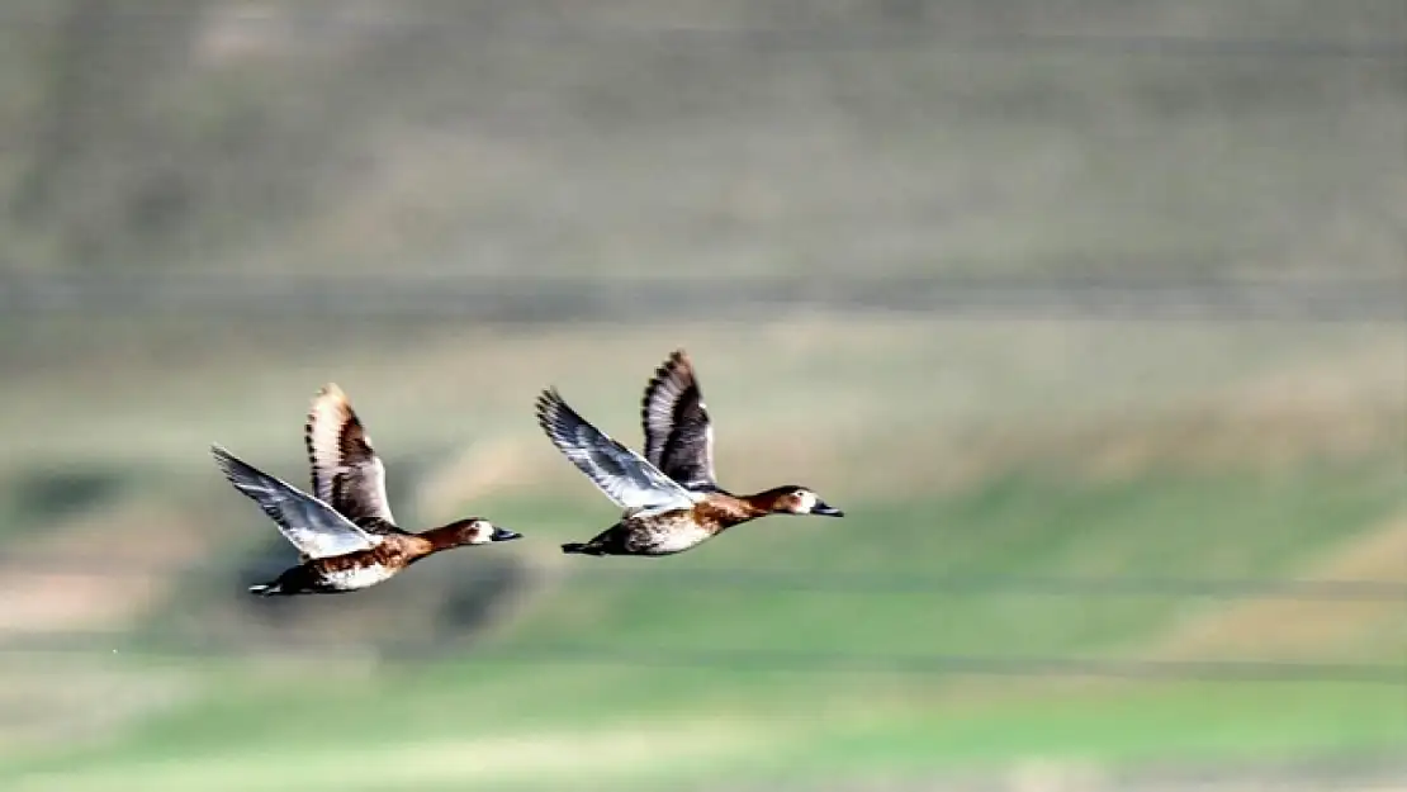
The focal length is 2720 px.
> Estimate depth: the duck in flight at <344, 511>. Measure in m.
About 4.57 meters
